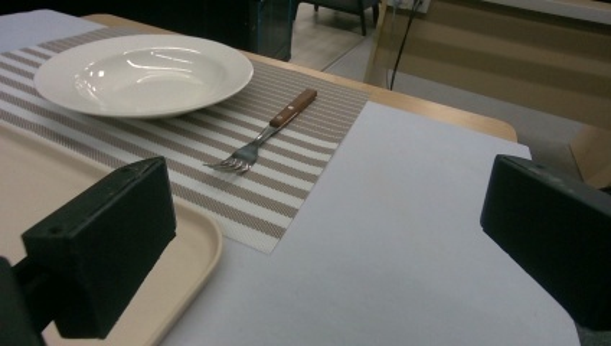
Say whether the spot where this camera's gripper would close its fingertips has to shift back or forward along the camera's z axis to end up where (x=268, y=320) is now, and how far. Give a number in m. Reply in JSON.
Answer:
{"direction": "forward", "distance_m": 0.067}

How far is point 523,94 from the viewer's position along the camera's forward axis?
1.328 m

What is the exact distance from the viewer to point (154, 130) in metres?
0.310

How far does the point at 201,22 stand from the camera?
53.73 inches

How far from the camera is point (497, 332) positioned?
187 millimetres

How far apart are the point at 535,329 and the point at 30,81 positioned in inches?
20.71

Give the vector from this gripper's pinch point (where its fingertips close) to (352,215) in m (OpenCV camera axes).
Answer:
(0.029, 0.028, 0.139)

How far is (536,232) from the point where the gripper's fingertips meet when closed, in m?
0.061

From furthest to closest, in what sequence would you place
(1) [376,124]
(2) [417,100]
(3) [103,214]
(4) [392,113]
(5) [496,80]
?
1. (5) [496,80]
2. (2) [417,100]
3. (4) [392,113]
4. (1) [376,124]
5. (3) [103,214]

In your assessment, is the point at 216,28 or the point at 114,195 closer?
the point at 114,195

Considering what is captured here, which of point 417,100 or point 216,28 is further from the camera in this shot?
point 216,28

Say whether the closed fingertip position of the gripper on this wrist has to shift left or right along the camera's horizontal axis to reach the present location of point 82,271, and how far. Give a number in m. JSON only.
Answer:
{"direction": "left", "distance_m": 0.049}

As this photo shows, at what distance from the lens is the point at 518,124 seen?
1987 millimetres

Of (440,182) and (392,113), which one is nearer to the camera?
(440,182)

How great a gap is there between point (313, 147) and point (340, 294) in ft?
0.520

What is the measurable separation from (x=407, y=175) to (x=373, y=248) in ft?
0.331

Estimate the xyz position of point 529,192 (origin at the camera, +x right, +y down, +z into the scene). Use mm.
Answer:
(56, 5, 77)

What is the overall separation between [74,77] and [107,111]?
3.88 inches

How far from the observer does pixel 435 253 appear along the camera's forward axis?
230 millimetres

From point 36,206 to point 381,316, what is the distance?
246mm

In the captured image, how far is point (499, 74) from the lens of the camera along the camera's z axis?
1322 millimetres

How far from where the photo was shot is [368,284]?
0.203 meters

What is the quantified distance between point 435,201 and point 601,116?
1496 mm

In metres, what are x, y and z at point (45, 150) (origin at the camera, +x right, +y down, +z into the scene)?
(-0.214, -0.018, 0.256)

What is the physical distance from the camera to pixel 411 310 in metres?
0.192

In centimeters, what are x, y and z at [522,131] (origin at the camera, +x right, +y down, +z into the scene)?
(133.6, -25.1, 191.2)

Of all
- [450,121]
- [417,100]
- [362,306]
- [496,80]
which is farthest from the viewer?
[496,80]
